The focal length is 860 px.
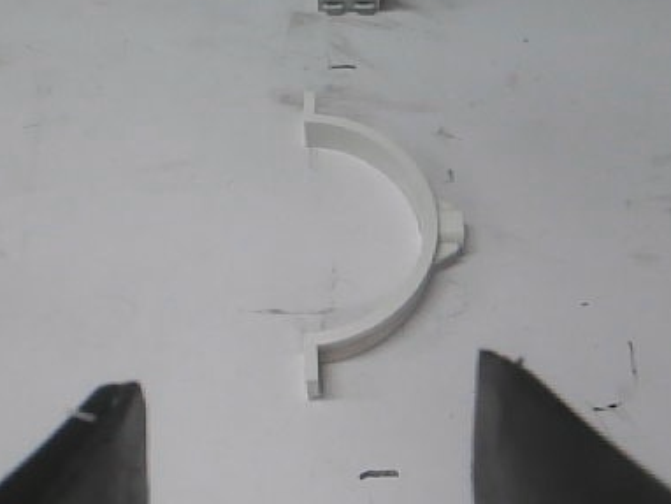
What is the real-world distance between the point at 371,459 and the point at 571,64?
0.770 ft

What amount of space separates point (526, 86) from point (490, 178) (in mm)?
61

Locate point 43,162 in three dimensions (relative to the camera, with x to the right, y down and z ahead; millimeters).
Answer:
(-147, -45, 428)

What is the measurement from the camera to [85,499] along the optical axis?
0.288 ft

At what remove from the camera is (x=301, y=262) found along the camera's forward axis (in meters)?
0.401

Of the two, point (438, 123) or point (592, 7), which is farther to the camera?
point (592, 7)

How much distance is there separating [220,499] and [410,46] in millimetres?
254

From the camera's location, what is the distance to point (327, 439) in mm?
361

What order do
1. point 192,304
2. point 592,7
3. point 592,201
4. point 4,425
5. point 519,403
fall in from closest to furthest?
point 519,403 → point 4,425 → point 192,304 → point 592,201 → point 592,7

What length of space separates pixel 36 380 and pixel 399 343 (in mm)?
158

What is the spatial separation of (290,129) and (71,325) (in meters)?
0.146

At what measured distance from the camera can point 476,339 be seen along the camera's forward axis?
0.383m

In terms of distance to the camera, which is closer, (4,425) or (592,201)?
(4,425)

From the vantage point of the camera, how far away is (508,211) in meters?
0.414

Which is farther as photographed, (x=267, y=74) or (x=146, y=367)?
(x=267, y=74)

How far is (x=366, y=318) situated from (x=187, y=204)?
10.9 cm

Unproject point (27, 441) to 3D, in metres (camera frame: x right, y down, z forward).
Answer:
(-0.128, 0.078, 0.360)

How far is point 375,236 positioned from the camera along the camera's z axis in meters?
0.409

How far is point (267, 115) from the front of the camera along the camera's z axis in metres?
0.443

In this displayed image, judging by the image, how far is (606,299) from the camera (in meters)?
0.391

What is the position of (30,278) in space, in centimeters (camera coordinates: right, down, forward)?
(-14.1, 1.2, 39.7)

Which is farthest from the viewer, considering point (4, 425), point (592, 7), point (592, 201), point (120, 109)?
point (592, 7)

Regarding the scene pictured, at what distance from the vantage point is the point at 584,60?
458 mm
